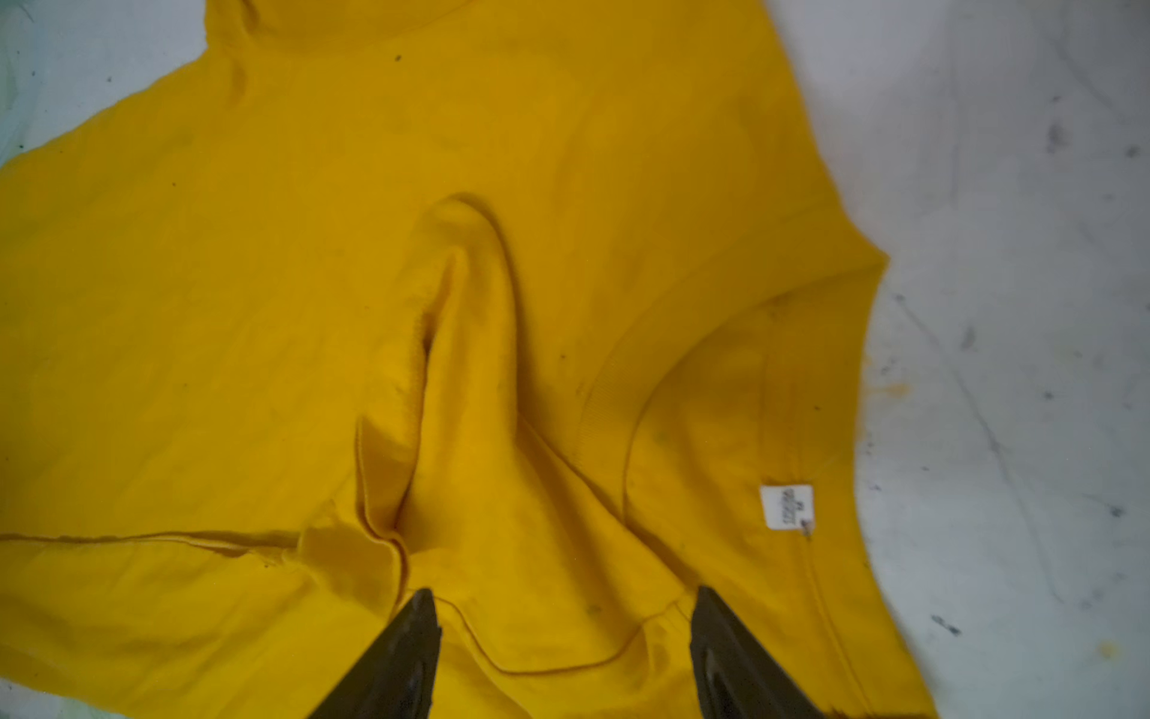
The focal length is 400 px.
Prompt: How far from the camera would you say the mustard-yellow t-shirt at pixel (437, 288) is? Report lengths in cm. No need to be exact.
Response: Depth: 16 cm.

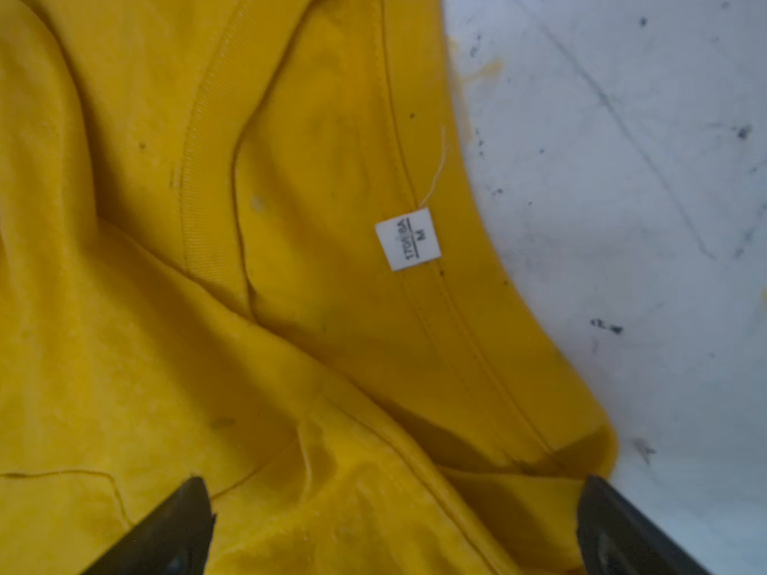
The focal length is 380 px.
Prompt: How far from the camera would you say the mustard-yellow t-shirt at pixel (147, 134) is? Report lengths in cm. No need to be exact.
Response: Depth: 12 cm.

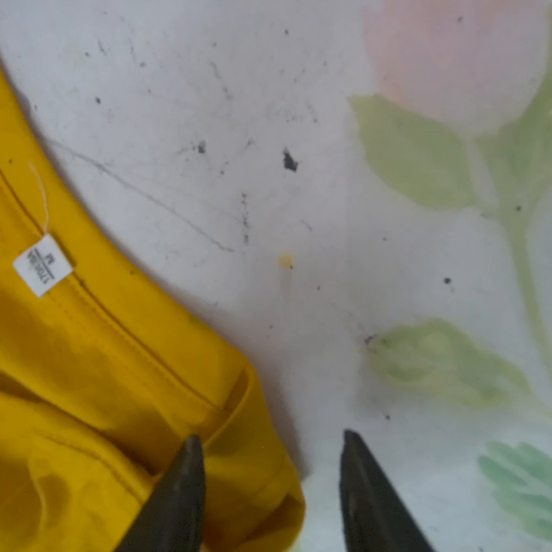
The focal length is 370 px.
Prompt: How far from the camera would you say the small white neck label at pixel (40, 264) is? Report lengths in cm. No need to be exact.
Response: Depth: 11 cm.

